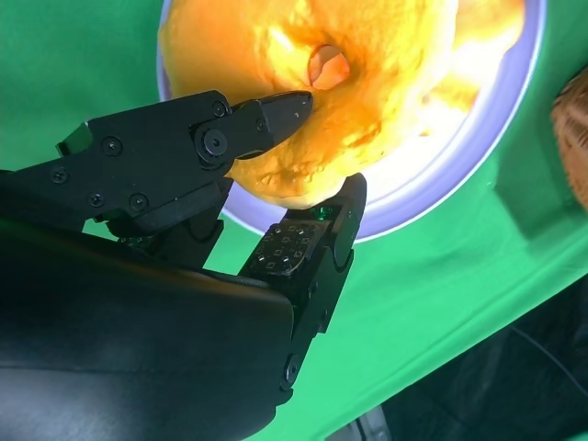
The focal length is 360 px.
pixel (433,213) camera distance ... 25.9 cm
pixel (8,160)/pixel (514,376) farther from lens ... pixel (514,376)
z offset pixel (512,53) from pixel (483,39) ... 6.7 cm
